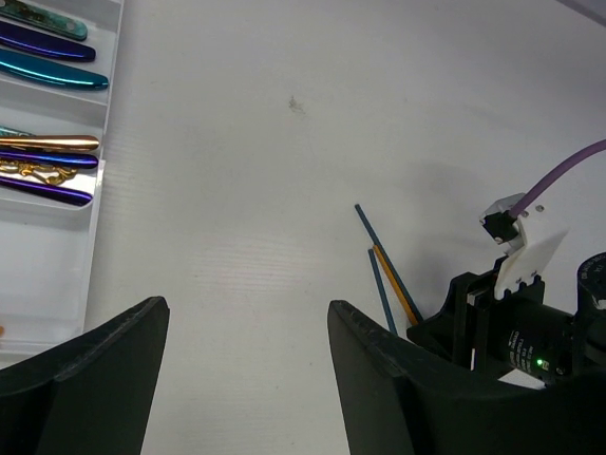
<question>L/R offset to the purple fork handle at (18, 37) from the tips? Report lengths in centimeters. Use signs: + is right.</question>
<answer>-17.2</answer>
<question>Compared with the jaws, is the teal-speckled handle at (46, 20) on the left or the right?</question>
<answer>left</answer>
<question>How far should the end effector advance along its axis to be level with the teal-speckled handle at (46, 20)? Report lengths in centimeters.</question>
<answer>24.3</answer>
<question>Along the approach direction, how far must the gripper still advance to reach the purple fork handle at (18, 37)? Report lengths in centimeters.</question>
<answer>22.7</answer>
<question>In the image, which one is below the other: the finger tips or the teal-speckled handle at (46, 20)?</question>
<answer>the finger tips</answer>
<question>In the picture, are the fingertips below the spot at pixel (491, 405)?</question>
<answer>no</answer>
